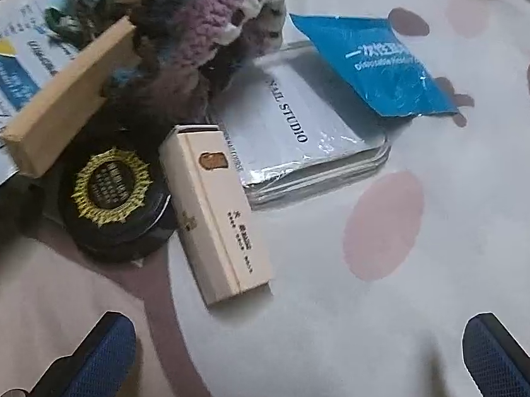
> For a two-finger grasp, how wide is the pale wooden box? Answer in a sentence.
To fit around the pale wooden box, the fingers should spread 2.4 centimetres.
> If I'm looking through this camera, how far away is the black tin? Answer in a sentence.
Measured from the camera, the black tin is 12.9 centimetres away.
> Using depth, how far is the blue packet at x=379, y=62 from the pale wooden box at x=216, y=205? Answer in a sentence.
A straight line from the blue packet to the pale wooden box would be 9.2 centimetres long.
